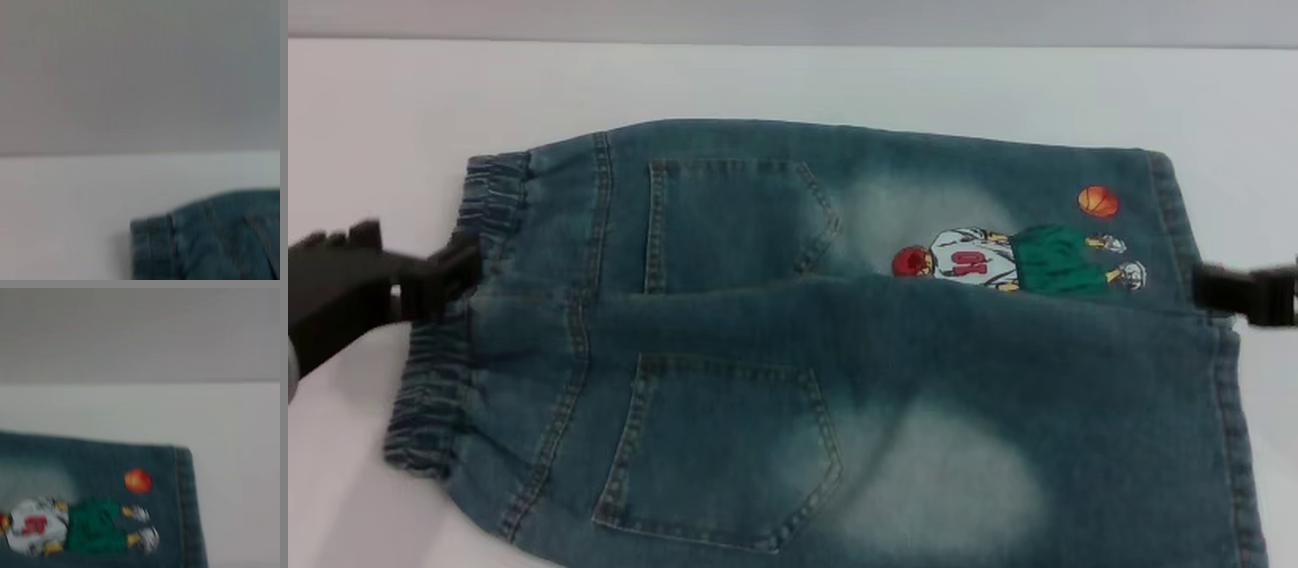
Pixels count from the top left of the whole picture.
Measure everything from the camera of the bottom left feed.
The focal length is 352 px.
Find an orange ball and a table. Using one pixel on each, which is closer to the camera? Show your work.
Orange ball: pixel (138, 480), depth: about 36.2 cm
Table: pixel (233, 434), depth: about 40.6 cm
Compare the depths: 36.2 < 40.6
Answer: orange ball
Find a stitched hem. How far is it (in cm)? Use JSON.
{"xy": [186, 509], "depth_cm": 33.5}
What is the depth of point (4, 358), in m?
0.471
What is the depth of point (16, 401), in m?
0.483
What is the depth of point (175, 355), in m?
0.448
